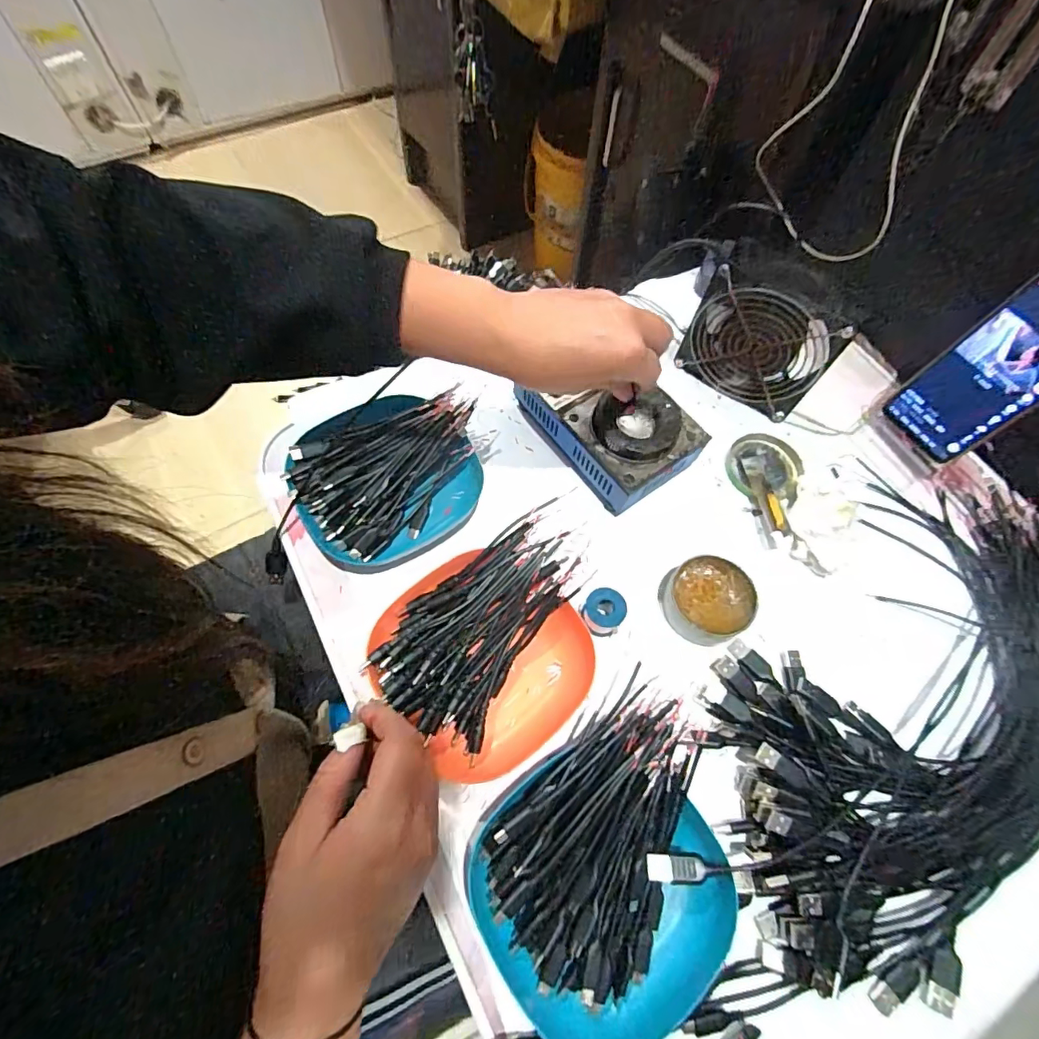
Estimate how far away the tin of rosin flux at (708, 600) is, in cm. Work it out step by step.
Edge pixels: (658, 600), (757, 600)
Actual size ≈ 7.7 cm
Size in the image = 757 - 658 = 99 px
Focal length ≈ 520 px
Distance from the camera = focal length · actual size / size in the image = 520 · 7.7 / 99 = 40.4 cm
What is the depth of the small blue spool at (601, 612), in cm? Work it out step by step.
Edge pixels: (604, 587), (604, 636)
Actual size ≈ 3.7 cm
Size in the image = 636 - 587 = 49 px
Distance from the camera = focal length · actual size / size in the image = 520 · 3.7 / 49 = 39.3 cm
